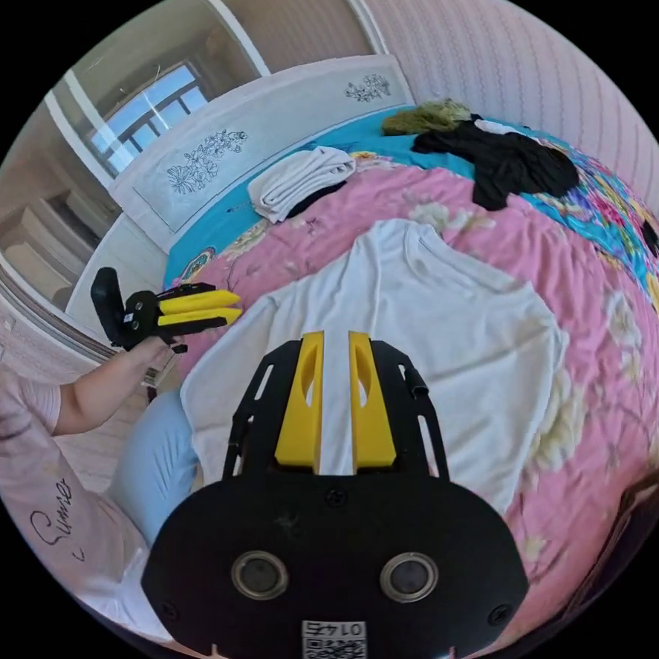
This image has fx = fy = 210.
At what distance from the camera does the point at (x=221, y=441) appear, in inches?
It's roughly 10.6 inches from the lens.

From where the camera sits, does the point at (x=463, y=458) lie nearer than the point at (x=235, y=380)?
Yes

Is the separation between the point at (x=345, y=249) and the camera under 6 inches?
No

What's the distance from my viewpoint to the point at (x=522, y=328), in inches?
8.0 inches or so.

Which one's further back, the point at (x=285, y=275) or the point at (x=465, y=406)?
The point at (x=285, y=275) sits farther back.

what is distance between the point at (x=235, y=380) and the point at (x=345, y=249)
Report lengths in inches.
About 11.5 inches.

